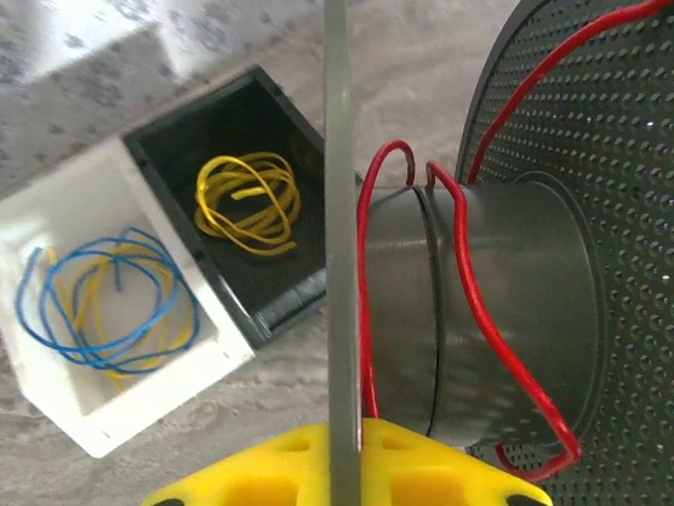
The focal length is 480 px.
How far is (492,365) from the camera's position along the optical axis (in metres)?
0.113

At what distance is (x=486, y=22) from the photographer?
494 millimetres

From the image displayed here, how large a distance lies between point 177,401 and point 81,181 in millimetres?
172

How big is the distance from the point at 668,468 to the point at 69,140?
51.3 centimetres

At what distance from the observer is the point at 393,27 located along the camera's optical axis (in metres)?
0.498

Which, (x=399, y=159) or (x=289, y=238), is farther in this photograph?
(x=399, y=159)

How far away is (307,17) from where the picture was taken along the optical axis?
52.0cm

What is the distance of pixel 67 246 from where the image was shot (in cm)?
37.5

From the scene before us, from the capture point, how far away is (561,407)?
11.4 cm

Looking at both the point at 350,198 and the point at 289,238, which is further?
the point at 289,238

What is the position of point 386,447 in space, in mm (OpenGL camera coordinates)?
(8, -32, -77)

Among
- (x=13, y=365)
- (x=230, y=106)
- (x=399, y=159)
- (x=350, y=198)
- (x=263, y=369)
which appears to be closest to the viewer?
(x=350, y=198)

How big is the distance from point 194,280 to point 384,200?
198 mm

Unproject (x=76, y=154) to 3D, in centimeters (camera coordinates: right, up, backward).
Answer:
(-25.7, 9.7, -46.9)

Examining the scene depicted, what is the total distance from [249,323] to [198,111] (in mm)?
169

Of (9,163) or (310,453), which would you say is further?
(9,163)

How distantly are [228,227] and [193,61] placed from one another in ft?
0.674

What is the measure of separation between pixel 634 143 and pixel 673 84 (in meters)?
0.014

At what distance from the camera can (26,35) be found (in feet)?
1.224

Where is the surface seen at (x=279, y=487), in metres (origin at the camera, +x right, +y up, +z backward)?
(-0.009, -0.035, -0.070)

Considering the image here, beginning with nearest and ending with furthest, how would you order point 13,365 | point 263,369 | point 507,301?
point 507,301 < point 13,365 < point 263,369

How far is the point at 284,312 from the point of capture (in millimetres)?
327

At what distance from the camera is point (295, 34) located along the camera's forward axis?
503mm
